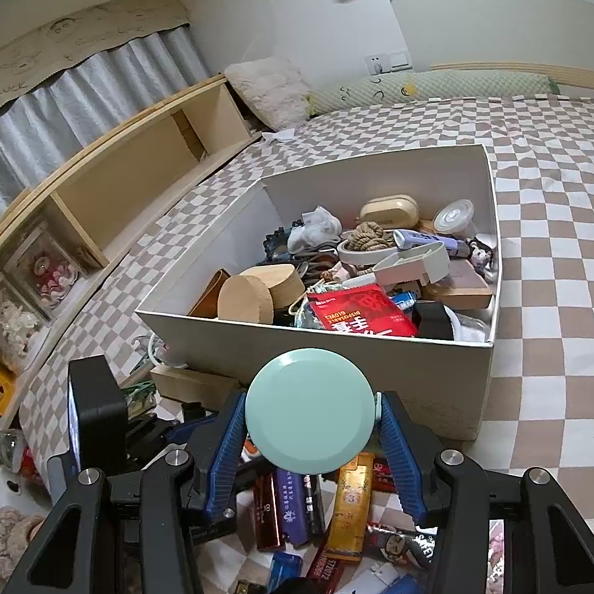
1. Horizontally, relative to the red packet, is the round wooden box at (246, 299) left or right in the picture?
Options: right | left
left
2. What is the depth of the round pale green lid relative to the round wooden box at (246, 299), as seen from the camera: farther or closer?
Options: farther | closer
closer
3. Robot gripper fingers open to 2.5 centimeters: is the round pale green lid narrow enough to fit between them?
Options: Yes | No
No
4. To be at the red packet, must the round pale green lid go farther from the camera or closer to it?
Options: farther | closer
farther
